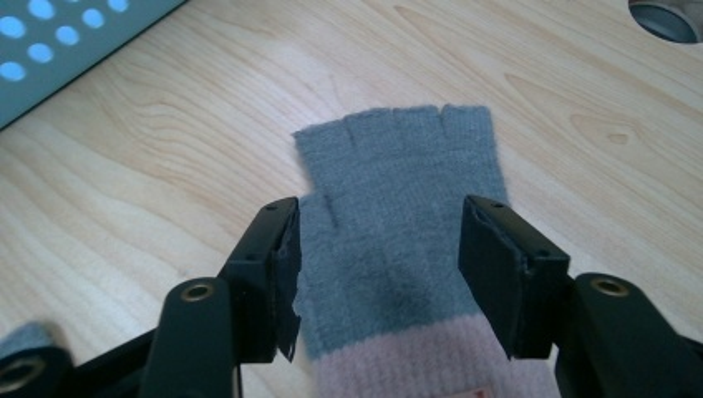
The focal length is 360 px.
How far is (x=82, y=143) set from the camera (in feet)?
0.600

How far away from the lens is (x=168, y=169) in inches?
6.93

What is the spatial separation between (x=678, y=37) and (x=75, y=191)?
330mm

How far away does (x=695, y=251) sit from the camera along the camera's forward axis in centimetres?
15.6

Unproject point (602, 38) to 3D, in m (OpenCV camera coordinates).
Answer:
(0.141, -0.089, 0.200)

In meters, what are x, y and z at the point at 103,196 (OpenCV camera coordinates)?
(-0.119, -0.001, 0.172)

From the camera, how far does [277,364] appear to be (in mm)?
143

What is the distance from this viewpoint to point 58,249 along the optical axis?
0.162 meters

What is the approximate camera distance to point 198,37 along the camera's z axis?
20.7 cm

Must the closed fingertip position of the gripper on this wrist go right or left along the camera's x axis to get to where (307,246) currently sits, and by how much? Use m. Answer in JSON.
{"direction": "left", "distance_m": 0.027}

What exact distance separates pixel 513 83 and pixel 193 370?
197 millimetres

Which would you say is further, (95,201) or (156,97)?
(156,97)

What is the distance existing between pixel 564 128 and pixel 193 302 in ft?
0.609

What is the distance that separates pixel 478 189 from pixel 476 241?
0.250 ft

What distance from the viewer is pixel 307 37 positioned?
205mm

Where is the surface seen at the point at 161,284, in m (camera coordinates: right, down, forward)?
(-0.082, 0.037, 0.155)

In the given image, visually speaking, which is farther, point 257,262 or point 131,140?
point 131,140

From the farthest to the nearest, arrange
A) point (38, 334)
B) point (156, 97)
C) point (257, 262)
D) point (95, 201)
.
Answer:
point (156, 97)
point (95, 201)
point (38, 334)
point (257, 262)

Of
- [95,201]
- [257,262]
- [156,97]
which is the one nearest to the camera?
[257,262]

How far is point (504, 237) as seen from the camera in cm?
7.8

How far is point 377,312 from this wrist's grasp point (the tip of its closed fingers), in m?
0.045

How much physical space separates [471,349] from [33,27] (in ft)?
0.779

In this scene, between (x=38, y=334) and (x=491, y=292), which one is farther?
(x=38, y=334)

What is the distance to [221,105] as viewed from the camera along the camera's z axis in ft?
0.621

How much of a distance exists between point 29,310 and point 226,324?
154mm

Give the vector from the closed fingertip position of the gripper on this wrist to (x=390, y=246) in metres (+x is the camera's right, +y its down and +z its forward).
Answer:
(0.007, 0.013, 0.036)

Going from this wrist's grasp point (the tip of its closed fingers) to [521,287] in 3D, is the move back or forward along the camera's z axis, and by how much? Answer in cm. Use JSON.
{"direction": "back", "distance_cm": 4.2}
